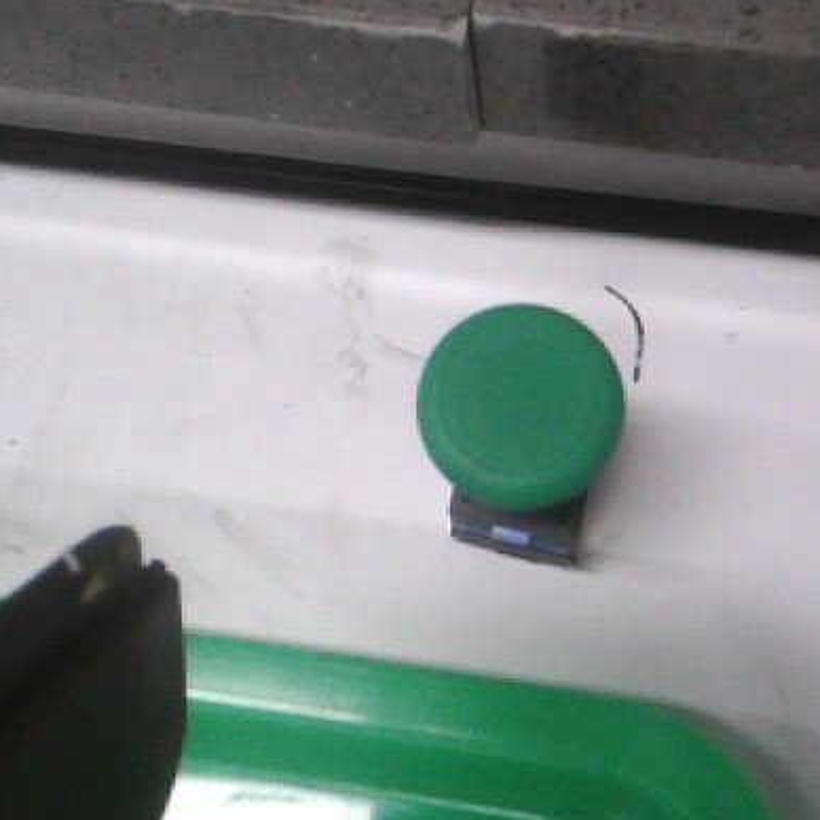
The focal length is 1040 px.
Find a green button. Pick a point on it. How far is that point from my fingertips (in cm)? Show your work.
Where the fingertips would meet: at (523, 595), depth: about 11.7 cm
Green button: at (520, 408), depth: about 18.7 cm
Ahead = object depth - fingertip depth = 18.7 - 11.7 = 7.0 cm
Right of the fingertips: about 0.1 cm
Down from the fingertips: about -1.4 cm
Distance = sqrt(ahead^2 + right^2 + down^2) = sqrt(7.0^2 + 0.1^2 + (-1.4)^2) = 7.1 cm
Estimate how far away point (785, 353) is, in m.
0.266
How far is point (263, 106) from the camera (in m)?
0.230
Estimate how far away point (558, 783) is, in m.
0.204
